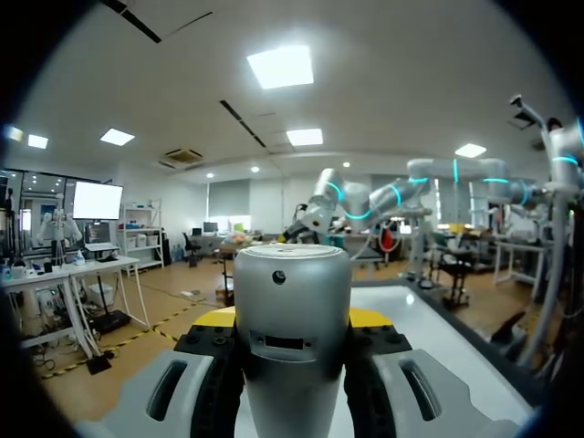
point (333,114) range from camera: 2.48 m
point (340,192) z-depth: 0.68 m
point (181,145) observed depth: 3.02 m
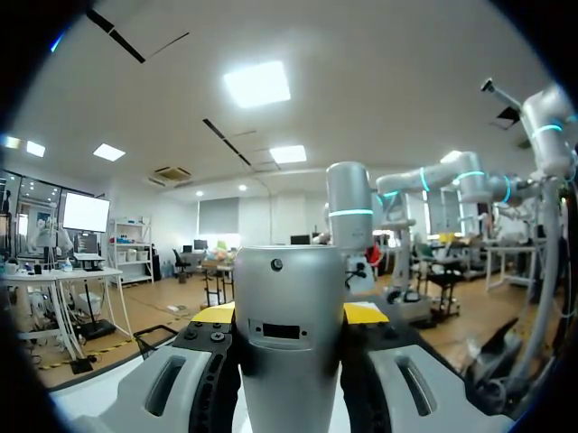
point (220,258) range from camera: 2.25 m
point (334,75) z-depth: 1.50 m
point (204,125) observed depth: 2.20 m
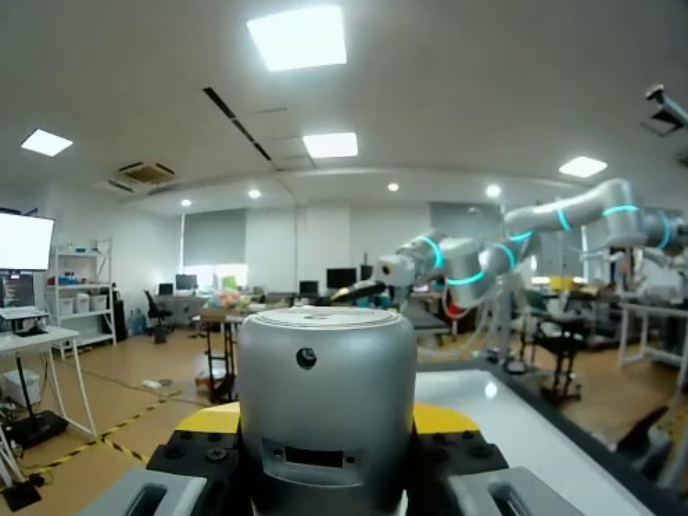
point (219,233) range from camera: 5.31 m
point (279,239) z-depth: 5.29 m
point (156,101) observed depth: 1.93 m
